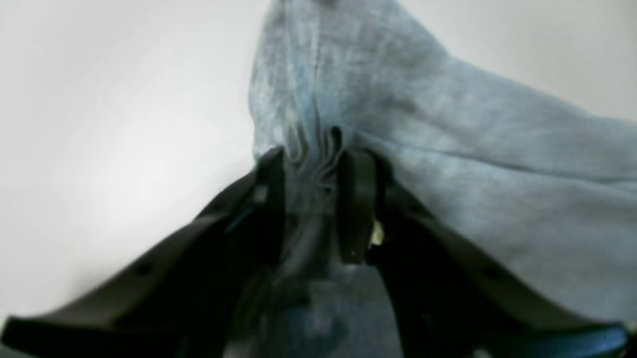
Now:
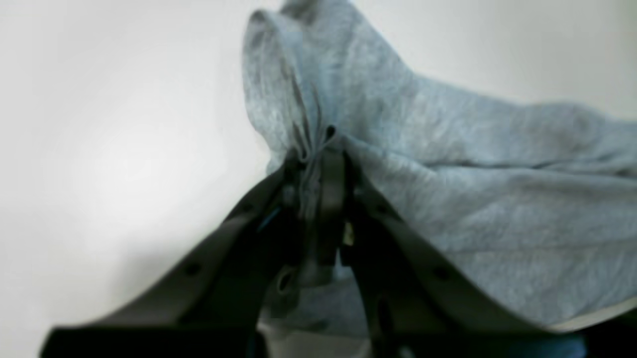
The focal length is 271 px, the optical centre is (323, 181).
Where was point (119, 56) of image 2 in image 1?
out of view
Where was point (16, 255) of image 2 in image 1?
out of view
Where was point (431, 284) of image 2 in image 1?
on the gripper
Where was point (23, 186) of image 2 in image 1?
out of view
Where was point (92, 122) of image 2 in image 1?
out of view
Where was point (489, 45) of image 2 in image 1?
out of view
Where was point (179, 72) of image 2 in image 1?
out of view
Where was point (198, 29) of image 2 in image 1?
out of view
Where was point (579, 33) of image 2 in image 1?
out of view
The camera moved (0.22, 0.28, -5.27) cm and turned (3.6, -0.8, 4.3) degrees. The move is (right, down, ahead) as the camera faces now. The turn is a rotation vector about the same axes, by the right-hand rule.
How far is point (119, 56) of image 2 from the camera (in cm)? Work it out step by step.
Same point in image 1: out of view, so can't triangulate
Depth by eye ≈ 12.1 cm
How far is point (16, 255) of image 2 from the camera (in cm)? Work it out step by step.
Same point in image 1: out of view, so can't triangulate
Depth by eye ≈ 11.9 cm
